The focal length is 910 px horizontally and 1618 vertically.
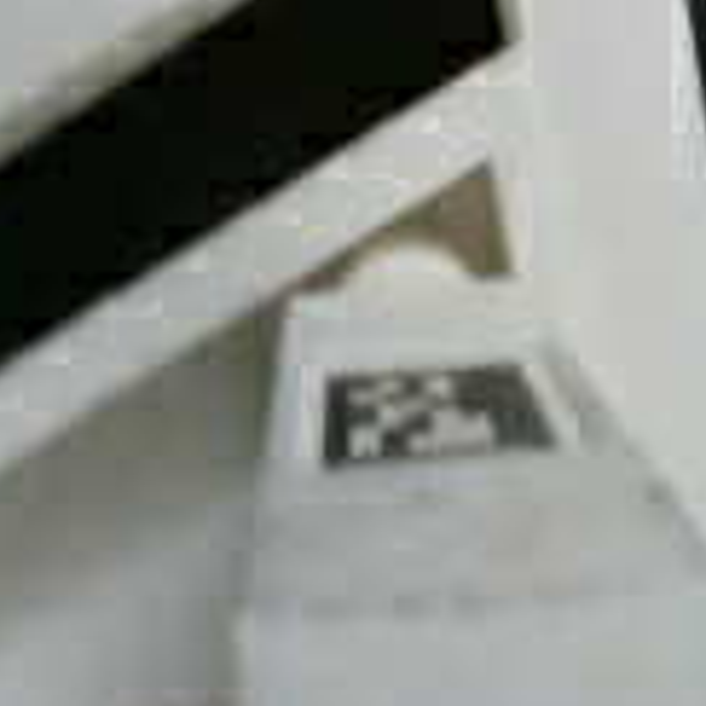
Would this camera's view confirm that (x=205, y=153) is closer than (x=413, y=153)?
No

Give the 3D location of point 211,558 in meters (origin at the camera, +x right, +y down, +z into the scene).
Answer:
(-0.024, 0.019, 0.154)

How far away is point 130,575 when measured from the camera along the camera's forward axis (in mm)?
156

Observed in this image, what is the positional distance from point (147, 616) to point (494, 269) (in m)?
0.067

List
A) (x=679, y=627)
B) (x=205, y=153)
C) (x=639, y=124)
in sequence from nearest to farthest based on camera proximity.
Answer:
(x=679, y=627) < (x=639, y=124) < (x=205, y=153)

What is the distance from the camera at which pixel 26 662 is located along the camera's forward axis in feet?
0.520

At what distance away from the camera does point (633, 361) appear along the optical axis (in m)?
0.118

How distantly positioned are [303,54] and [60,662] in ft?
0.232

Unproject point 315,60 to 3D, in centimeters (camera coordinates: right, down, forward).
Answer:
(-0.6, -2.6, 14.5)

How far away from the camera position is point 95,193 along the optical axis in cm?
14.9

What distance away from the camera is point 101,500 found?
0.155m

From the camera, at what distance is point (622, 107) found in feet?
0.377

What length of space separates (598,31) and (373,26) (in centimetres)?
4.1

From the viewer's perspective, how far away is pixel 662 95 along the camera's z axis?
114mm

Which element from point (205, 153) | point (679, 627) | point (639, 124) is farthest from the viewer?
point (205, 153)

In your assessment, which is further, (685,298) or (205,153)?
(205,153)

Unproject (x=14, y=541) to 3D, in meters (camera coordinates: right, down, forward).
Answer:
(-0.056, 0.017, 0.156)

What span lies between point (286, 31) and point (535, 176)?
0.047 meters

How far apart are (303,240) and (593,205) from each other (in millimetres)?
38

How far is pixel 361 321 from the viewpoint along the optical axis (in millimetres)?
113

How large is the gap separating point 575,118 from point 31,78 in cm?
7.0

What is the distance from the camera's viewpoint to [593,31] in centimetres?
11.4

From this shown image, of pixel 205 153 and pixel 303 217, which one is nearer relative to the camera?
pixel 303 217
